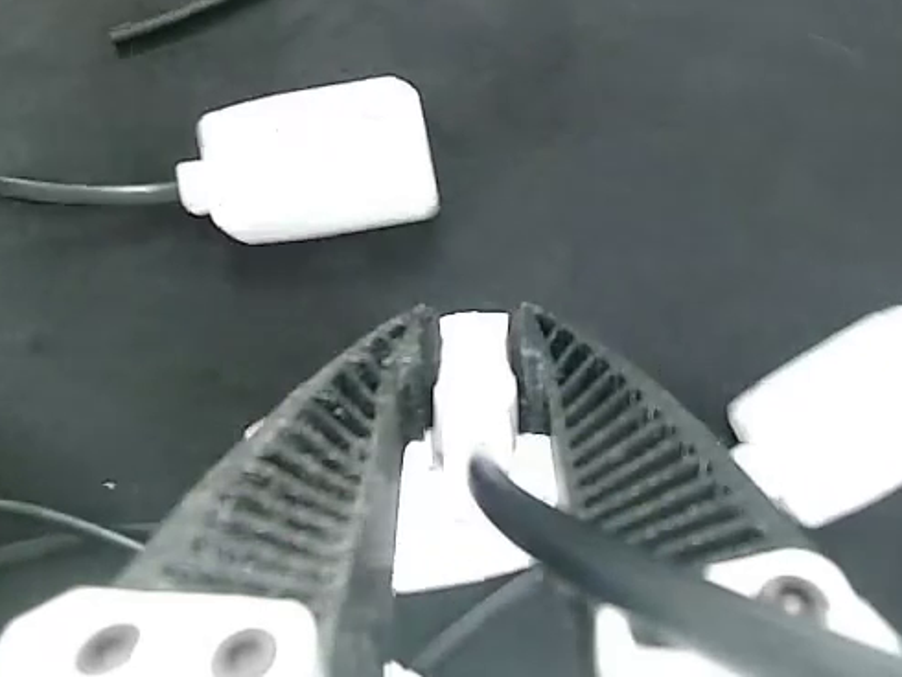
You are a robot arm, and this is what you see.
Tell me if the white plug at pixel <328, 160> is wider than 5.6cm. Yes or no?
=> No.
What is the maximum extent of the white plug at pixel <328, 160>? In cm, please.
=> Approximately 5.8cm.
